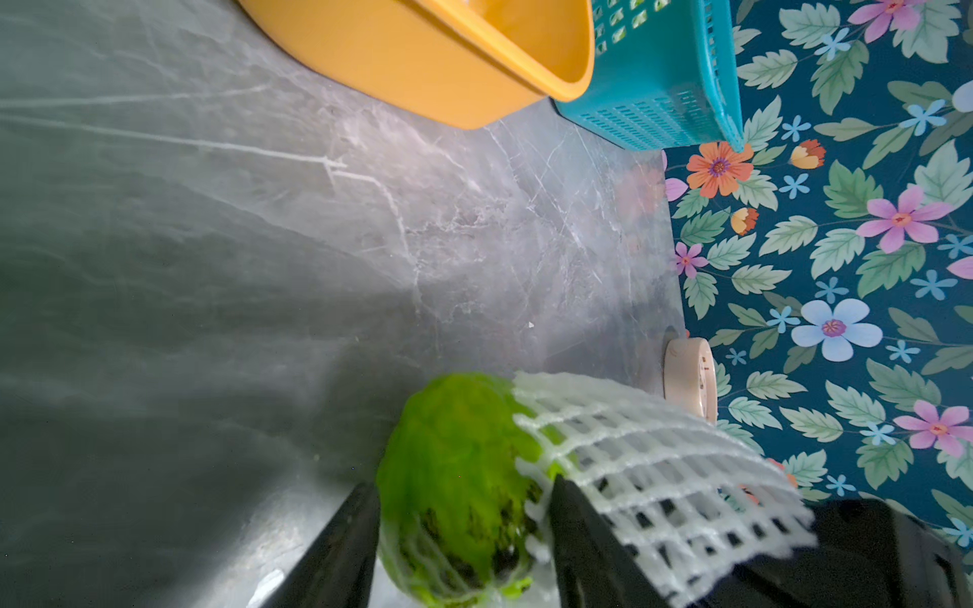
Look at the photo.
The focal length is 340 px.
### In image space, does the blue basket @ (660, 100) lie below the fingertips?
no

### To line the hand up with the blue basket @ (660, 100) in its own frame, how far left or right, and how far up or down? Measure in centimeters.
13.4 centimeters right and 10.2 centimeters up

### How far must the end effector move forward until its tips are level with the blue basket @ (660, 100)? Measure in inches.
8.3 inches

